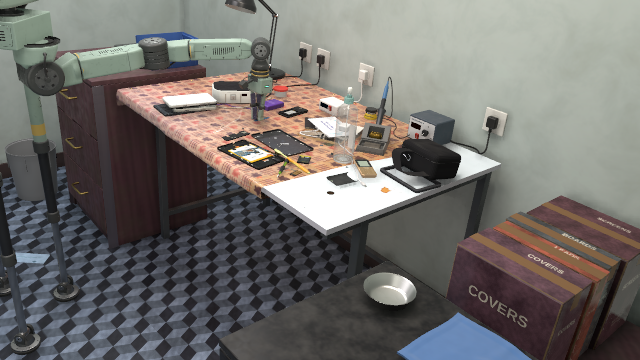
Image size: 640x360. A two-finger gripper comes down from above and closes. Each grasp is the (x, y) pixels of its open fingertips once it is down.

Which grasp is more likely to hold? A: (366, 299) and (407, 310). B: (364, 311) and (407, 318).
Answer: A

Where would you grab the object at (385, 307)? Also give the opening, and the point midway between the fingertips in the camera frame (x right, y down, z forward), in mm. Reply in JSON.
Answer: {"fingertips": [[365, 304], [407, 310]], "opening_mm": 90, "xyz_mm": [142, 273, 1191]}

